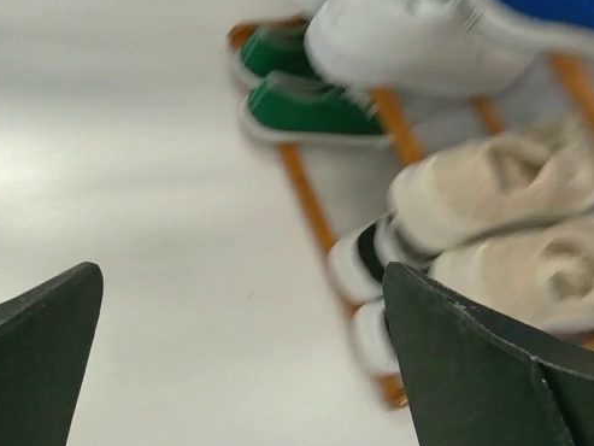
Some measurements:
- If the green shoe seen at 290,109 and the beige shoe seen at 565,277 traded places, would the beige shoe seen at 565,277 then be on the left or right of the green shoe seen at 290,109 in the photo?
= left
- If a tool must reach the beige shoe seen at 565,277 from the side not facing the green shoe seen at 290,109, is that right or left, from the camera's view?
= right
